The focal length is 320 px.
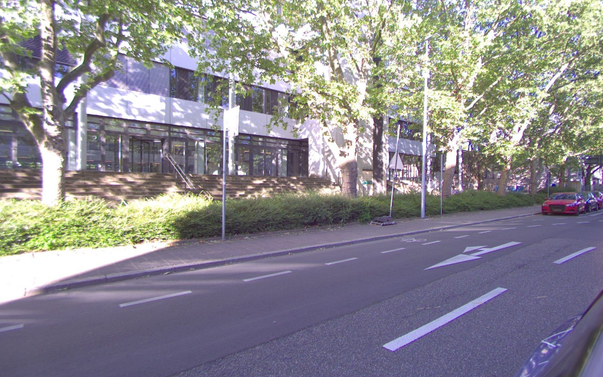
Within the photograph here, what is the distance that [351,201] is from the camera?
491 inches

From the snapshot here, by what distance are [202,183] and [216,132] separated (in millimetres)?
12146

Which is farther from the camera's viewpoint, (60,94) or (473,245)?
(473,245)

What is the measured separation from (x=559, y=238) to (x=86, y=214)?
1310 centimetres

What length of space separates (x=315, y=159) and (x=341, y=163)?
462 inches

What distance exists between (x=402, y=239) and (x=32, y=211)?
9.49 m

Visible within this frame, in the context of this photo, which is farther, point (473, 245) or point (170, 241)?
point (473, 245)

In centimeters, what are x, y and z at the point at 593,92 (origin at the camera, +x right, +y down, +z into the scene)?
(2736, -861, 2984)

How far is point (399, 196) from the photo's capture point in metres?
17.4

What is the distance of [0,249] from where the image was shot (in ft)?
19.9

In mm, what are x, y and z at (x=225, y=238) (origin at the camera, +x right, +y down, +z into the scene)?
(-2113, 1336, 8813)

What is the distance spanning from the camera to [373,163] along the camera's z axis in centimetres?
2603

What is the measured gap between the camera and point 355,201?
1268cm

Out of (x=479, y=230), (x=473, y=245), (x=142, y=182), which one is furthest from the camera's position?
(x=142, y=182)

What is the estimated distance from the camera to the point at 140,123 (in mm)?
23717

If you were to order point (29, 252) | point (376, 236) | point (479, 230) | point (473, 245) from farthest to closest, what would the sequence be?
point (479, 230)
point (376, 236)
point (473, 245)
point (29, 252)

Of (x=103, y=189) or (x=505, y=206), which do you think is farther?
(x=505, y=206)

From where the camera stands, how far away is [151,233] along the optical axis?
25.7 ft

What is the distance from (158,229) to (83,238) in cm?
158

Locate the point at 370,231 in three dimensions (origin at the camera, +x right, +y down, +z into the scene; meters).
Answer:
(2.38, 1.43, 10.93)

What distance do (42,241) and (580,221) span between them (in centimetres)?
1991

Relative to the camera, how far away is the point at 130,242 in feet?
24.5

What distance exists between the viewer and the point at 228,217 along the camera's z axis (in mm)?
9349
